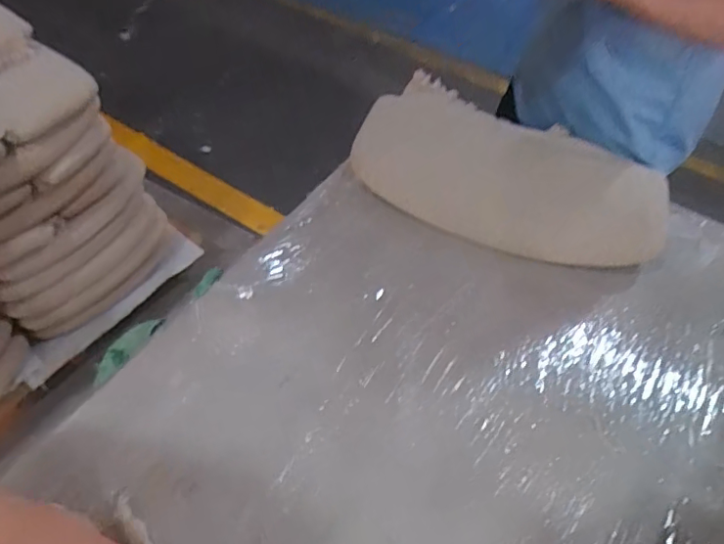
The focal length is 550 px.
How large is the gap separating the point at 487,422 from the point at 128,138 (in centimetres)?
191.7

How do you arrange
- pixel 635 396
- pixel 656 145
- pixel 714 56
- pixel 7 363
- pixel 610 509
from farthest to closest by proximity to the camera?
pixel 7 363 → pixel 656 145 → pixel 714 56 → pixel 635 396 → pixel 610 509

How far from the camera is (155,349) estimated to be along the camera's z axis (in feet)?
2.11

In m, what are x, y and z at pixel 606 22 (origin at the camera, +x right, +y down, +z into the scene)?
(0.317, -0.324, 0.711)

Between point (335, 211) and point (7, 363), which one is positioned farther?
point (7, 363)

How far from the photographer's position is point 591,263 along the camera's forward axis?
0.74 metres

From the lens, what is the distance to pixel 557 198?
0.75 m

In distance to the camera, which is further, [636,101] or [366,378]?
[636,101]

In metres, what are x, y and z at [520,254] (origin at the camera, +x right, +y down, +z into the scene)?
(0.215, -0.023, 0.739)

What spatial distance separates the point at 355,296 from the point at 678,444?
39.6cm

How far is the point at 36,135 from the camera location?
109.4 centimetres

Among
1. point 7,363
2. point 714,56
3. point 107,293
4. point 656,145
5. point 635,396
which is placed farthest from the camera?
point 107,293

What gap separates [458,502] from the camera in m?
0.55

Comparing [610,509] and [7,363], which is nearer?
[610,509]

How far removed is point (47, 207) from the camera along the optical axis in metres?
1.20

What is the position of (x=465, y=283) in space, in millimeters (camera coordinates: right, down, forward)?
(134, 15, 711)

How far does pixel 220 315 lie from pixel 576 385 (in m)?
0.44

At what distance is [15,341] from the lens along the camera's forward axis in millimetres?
1288

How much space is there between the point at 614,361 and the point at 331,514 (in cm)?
38.5

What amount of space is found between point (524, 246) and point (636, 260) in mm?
153

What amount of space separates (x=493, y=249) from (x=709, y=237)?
1.106 feet

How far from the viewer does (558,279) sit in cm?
73.0

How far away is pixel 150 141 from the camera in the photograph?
83.29 inches
